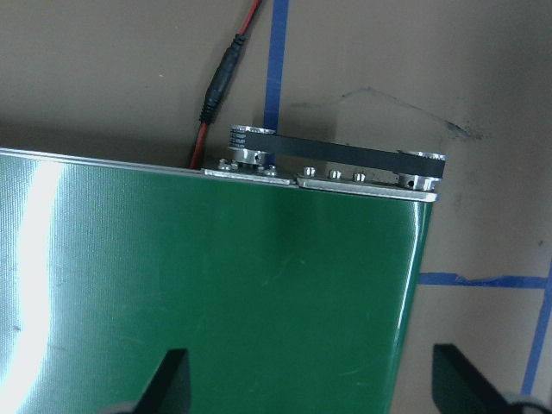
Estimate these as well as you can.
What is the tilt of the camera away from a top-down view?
13 deg
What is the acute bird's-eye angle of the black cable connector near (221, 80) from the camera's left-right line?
66 deg
